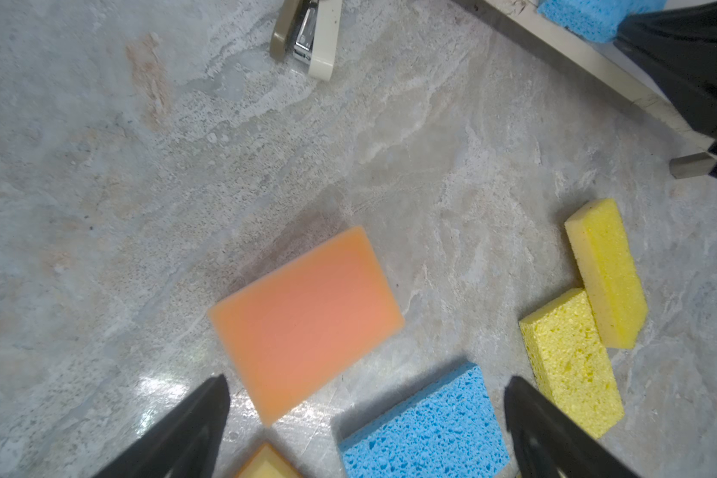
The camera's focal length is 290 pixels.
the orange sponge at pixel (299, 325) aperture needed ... 7 cm
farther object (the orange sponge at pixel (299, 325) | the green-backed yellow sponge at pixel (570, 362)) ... the green-backed yellow sponge
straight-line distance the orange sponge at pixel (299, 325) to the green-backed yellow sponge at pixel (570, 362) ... 24 cm
